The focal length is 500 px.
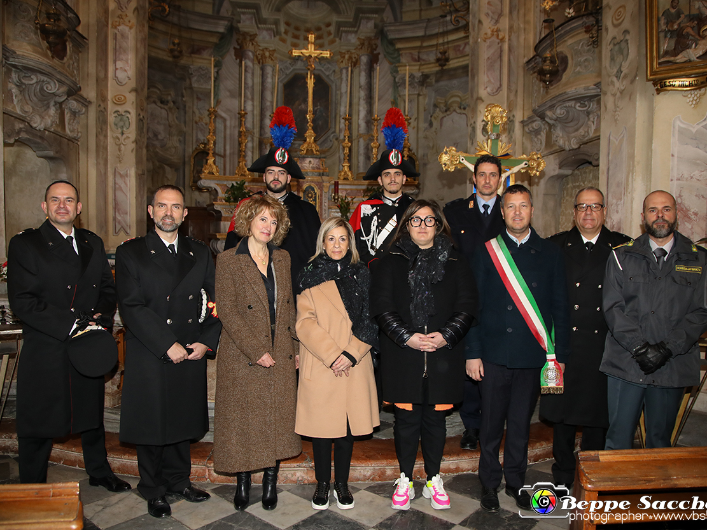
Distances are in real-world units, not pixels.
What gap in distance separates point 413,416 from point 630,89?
4.24 m

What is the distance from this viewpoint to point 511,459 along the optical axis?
9.76 ft

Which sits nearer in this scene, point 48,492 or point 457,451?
point 48,492

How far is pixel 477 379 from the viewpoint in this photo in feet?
9.54

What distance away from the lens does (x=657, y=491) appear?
2.19 meters

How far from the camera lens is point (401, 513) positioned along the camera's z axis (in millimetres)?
2913

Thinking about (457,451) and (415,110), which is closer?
(457,451)

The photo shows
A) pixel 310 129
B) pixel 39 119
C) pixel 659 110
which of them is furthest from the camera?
pixel 310 129

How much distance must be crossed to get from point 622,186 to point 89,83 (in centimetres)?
727

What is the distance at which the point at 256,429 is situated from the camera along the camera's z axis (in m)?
2.80

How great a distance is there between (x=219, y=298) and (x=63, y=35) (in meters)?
5.42

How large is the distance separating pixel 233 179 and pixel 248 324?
20.3ft

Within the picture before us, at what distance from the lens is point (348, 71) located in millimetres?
12314

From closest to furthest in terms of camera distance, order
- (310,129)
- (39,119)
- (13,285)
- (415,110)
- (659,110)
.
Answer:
(13,285) → (659,110) → (39,119) → (310,129) → (415,110)

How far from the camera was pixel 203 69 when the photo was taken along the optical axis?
11.7 metres

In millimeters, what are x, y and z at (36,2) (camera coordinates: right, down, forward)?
(-3735, -3089, 5967)

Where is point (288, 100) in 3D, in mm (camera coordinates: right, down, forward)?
(-1597, -4041, 12438)

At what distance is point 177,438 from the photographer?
282 centimetres

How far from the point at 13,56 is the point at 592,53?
662 cm

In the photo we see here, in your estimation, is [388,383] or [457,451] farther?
[457,451]

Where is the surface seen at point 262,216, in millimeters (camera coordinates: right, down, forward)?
(-516, -278, 2868)

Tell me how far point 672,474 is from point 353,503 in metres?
1.69

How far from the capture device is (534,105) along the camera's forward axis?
7363 millimetres
